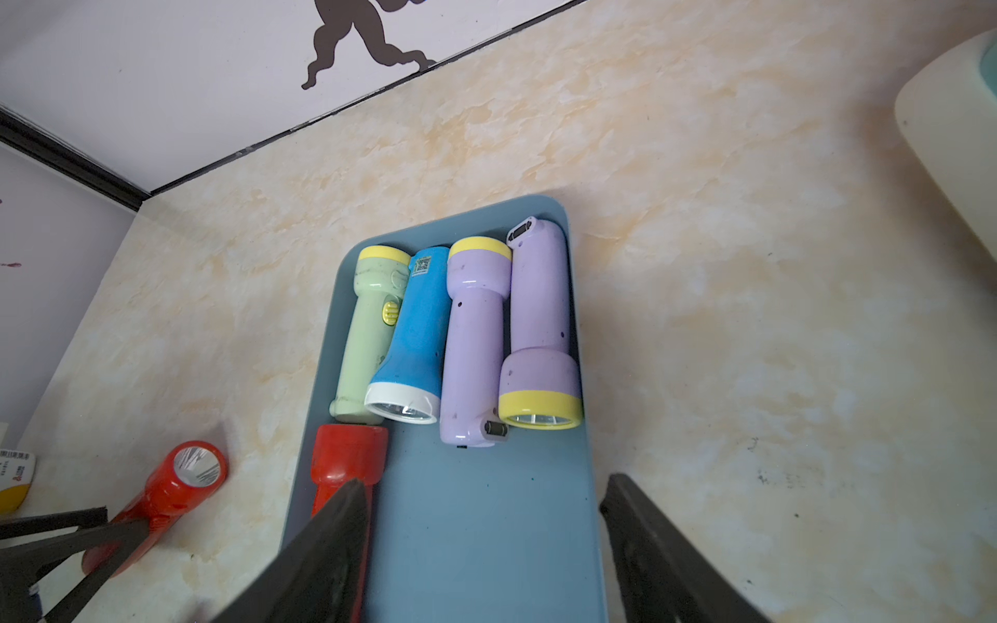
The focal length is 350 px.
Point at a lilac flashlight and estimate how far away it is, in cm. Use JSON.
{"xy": [479, 267], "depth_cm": 22.6}
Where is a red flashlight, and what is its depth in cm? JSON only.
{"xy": [188, 476], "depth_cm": 27.9}
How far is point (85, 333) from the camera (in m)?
0.55
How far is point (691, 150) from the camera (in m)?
0.25
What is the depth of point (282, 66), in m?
0.47
